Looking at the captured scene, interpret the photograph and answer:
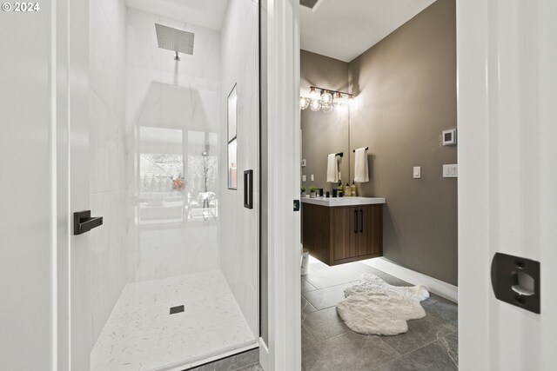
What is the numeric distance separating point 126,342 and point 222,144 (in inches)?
66.1

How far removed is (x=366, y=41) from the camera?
9.09 ft

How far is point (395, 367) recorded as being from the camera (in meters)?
1.26

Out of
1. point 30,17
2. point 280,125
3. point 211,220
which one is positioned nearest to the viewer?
point 30,17

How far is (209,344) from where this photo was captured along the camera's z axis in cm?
134

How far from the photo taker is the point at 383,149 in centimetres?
272

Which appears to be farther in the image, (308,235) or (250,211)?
(308,235)

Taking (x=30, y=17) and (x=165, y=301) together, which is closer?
(x=30, y=17)

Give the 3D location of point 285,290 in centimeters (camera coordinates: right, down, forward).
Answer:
(3, 50, 106)

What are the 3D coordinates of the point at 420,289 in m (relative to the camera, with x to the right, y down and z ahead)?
(1.33, 0.98, 2.09)

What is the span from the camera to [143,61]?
2072mm

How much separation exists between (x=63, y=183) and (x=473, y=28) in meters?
0.91

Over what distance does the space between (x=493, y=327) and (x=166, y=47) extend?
2.74 m

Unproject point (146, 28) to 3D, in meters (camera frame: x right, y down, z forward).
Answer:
(-1.22, -1.45, 2.06)

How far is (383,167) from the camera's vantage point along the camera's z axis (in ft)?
8.95

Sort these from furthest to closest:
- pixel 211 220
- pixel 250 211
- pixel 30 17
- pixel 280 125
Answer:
pixel 211 220 → pixel 250 211 → pixel 280 125 → pixel 30 17

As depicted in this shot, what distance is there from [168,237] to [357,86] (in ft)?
9.83

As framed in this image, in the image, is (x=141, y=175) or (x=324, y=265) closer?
(x=141, y=175)

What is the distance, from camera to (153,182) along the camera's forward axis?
2154 mm

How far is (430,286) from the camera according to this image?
218 centimetres

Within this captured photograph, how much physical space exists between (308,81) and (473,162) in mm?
3024

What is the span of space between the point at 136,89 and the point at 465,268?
2.55m

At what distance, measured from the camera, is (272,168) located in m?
1.10
